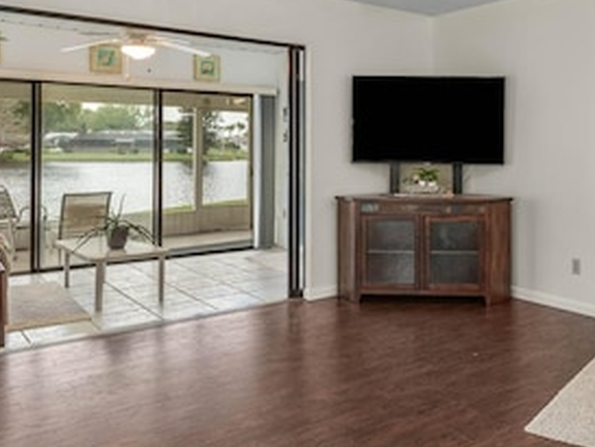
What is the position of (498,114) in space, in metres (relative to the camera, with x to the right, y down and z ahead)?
(1.61, -0.87, 4.60)

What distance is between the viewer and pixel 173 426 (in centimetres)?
295

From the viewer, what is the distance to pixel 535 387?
2.98 metres

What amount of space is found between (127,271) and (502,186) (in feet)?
12.7

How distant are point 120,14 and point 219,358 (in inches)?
88.4

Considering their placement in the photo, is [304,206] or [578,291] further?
[304,206]

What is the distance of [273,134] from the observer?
791 centimetres

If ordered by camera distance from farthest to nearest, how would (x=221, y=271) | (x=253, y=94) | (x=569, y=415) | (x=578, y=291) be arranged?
1. (x=253, y=94)
2. (x=221, y=271)
3. (x=578, y=291)
4. (x=569, y=415)

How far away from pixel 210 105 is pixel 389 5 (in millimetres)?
3332

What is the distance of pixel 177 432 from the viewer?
2.88m

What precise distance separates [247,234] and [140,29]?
4159 millimetres

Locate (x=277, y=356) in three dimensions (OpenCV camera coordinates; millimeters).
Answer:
(-70, 751, 3740)

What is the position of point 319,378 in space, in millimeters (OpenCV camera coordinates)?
(149, 797, 3347)

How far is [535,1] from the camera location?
4.27 meters

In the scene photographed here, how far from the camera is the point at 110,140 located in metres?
7.48

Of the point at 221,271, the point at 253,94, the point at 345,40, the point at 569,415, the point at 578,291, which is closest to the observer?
the point at 569,415

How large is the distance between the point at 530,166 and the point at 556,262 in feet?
2.54

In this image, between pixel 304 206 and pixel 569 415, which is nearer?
pixel 569 415

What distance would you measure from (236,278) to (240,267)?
581 millimetres

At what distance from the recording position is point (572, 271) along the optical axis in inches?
166

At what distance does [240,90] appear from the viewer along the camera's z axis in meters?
7.62

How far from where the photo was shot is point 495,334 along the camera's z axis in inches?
151
